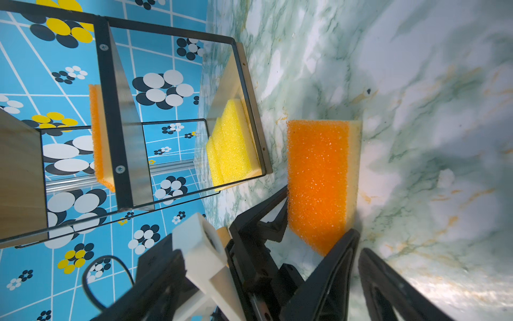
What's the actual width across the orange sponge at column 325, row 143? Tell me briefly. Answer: 0.063 meters
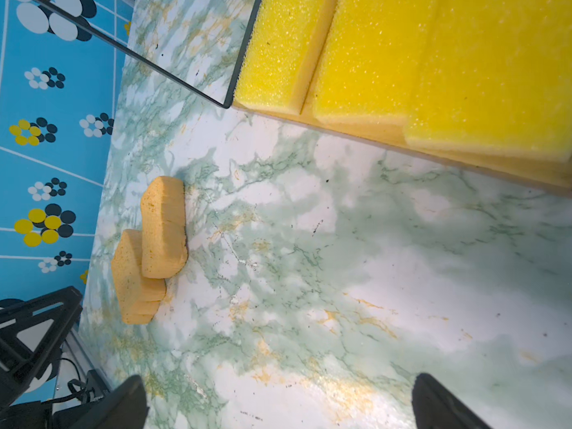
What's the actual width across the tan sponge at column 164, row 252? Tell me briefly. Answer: 0.055 meters
